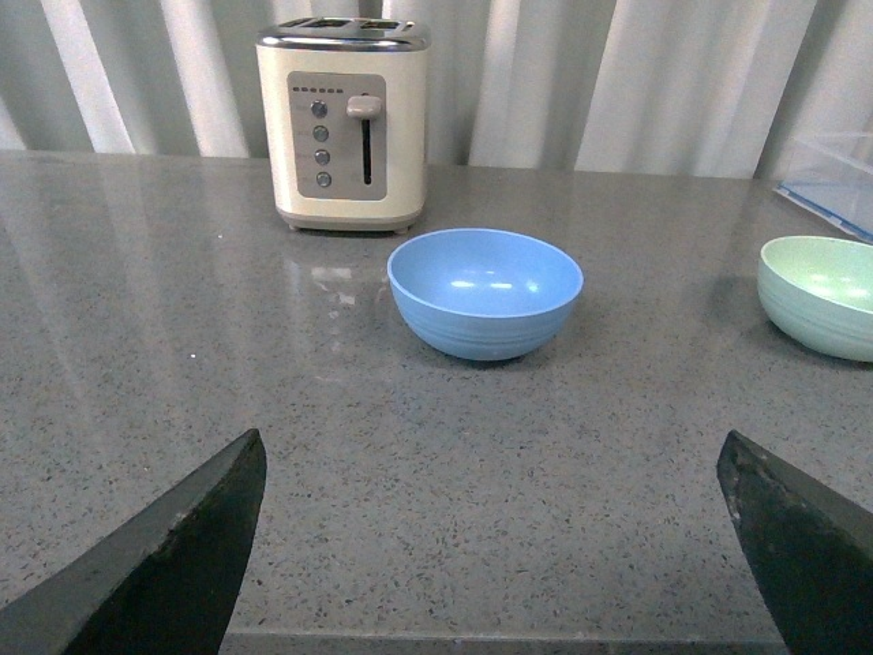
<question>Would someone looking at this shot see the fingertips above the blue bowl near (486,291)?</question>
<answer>no</answer>
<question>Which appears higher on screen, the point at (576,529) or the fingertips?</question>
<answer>the fingertips</answer>
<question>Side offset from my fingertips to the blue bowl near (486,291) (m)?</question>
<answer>right 0.033</answer>
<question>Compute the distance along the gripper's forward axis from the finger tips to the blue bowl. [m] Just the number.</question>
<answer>0.327</answer>
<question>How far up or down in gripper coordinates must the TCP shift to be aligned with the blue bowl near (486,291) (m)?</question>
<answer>down 0.122</answer>
